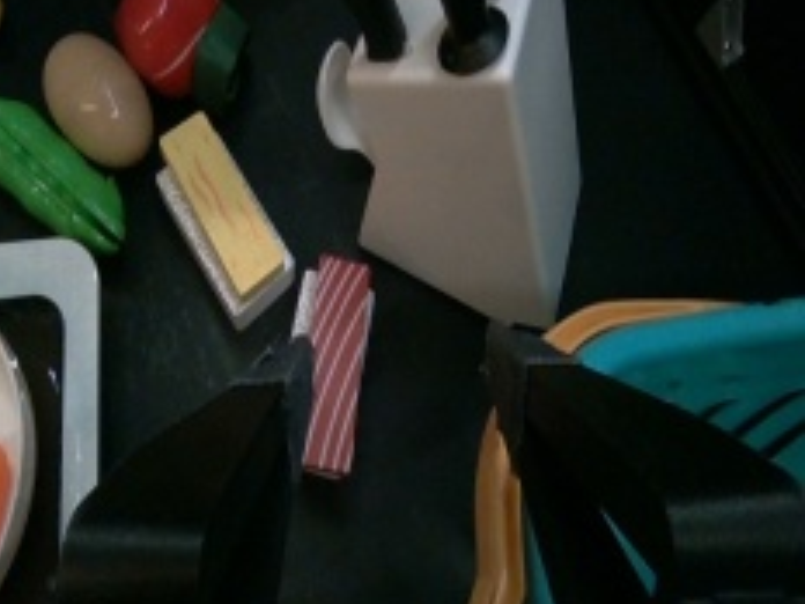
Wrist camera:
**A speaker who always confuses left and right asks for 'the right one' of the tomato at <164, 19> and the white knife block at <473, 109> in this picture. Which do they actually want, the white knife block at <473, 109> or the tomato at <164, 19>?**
The tomato.

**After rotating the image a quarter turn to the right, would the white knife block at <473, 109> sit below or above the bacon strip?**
Below.

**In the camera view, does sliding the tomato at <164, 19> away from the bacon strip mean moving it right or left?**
Left.

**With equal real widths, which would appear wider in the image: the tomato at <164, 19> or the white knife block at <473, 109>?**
The white knife block.

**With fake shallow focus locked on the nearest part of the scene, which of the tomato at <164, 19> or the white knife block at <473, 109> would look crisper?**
The white knife block.

